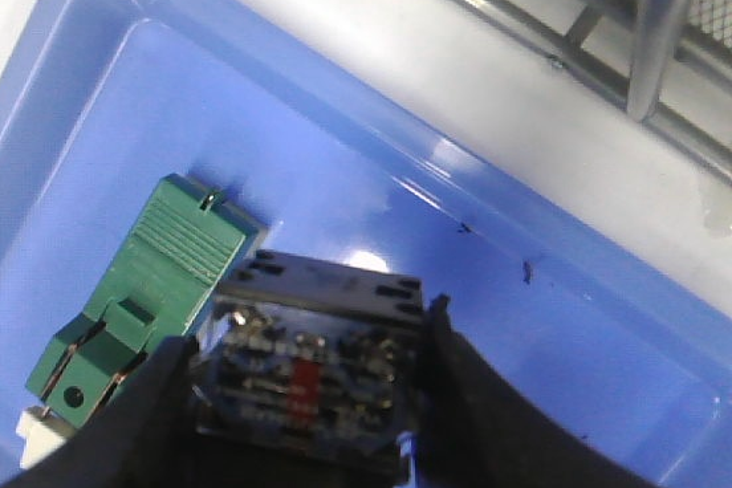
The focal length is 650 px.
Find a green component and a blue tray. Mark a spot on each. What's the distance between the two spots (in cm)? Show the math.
Green component: pixel (188, 238), depth ~ 25.4 cm
Blue tray: pixel (141, 78), depth ~ 28.0 cm
Difference across the image ~ 7.3 cm
Depth difference = 28.0 - 25.4 = 2.6 cm
Straight-line distance = sqrt(difference across the image**2 + depth difference**2) = sqrt(7.3**2 + 2.6**2) = 7.7 cm
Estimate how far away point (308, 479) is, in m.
0.106
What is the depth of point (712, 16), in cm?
23.1
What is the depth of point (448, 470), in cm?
9.8
